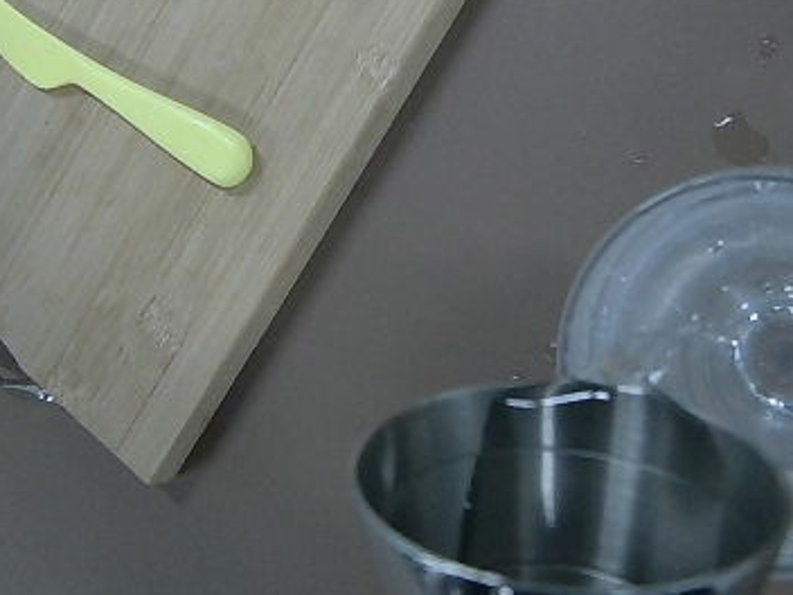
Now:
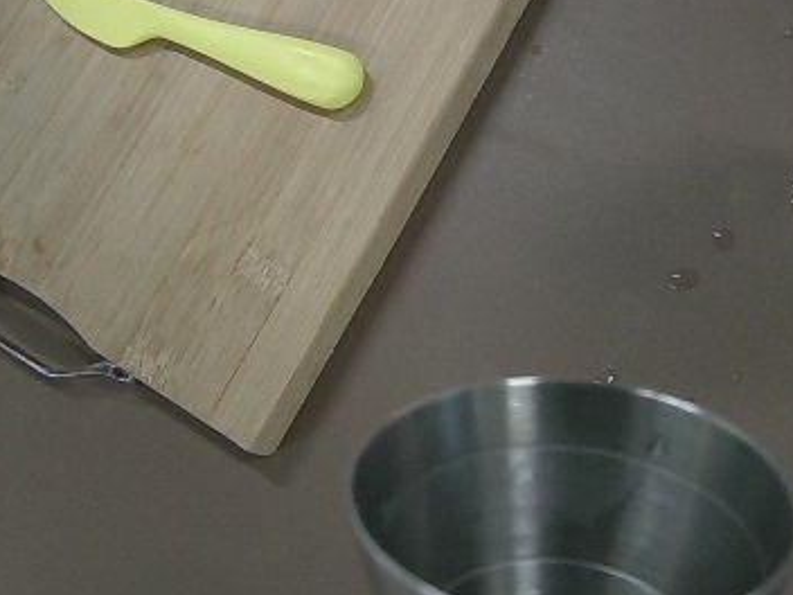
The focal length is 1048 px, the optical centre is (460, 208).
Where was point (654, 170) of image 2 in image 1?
[503, 278]
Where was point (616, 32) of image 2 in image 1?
[486, 135]
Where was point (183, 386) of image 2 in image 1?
[95, 419]
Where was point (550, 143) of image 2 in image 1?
[418, 236]
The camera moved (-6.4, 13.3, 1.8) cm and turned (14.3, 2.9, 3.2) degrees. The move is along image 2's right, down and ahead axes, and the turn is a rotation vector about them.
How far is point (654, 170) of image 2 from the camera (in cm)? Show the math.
In image 1: (503, 278)
Lens distortion: small
Corrected for the turn = (503, 278) rotated by (-14.3, -2.9, -3.2) degrees = (462, 550)
Shift in y = 550 - 170 = 380 px
Pixels from centre = 550 - 208 = 342 px
Depth = (focal length * move down - pixels from centre * move ahead) / shift = (1048 * 13.3 - 342 * 1.8) / 380 = (13938.4 - 615.6) / 380 = 13322.8 / 380 = 35.1 cm
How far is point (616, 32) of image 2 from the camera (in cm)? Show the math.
In image 1: (486, 135)
Lens distortion: small
Corrected for the turn = (486, 135) rotated by (-14.3, -2.9, -3.2) degrees = (436, 399)
Shift in y = 399 - 32 = 367 px
Pixels from centre = 399 - 208 = 191 px
Depth = (focal length * move down - pixels from centre * move ahead) / shift = (1048 * 13.3 - 191 * 1.8) / 367 = (13938.4 - 343.8) / 367 = 13594.6 / 367 = 37.0 cm
